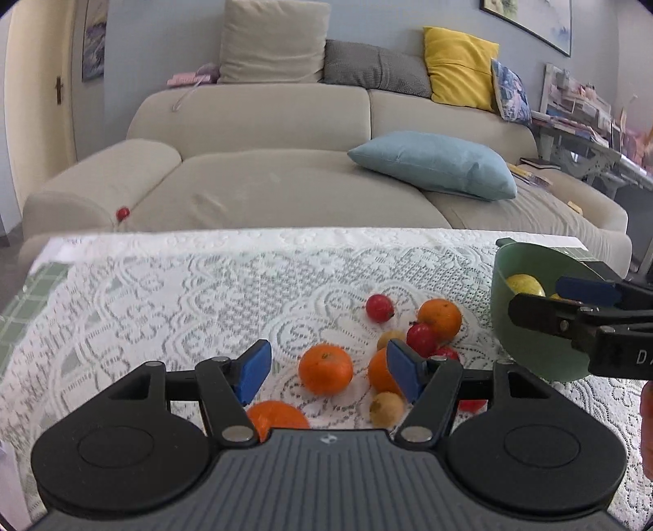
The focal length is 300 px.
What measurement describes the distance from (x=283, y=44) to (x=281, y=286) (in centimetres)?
112.0

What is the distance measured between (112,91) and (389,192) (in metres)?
1.368

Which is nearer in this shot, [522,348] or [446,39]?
[522,348]

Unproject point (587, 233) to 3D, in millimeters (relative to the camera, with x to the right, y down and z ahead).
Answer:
(853, -130, 724)

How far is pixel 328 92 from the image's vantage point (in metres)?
1.063

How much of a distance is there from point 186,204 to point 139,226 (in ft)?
0.361

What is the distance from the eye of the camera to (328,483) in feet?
0.147

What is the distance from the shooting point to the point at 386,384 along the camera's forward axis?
9.02 inches

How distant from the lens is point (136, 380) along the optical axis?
0.252 ft

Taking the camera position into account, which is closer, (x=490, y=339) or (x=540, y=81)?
(x=490, y=339)

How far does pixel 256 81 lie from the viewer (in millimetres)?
1020

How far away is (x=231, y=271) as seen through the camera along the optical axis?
38.4 cm

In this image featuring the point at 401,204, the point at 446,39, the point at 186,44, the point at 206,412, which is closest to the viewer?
the point at 206,412

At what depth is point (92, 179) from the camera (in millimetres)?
561

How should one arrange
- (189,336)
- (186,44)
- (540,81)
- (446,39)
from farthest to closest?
1. (540,81)
2. (446,39)
3. (186,44)
4. (189,336)

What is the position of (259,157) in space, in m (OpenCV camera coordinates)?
(-0.205, -0.345, 0.851)

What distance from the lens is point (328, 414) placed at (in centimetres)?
22.6

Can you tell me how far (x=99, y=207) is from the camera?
1.706 feet

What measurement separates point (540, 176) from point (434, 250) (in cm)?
106.4

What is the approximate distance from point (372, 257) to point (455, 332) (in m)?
0.185

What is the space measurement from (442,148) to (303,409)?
2.380 ft

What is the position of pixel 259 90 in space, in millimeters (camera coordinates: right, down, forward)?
(-269, -712, 1011)

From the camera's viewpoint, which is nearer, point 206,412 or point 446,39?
point 206,412
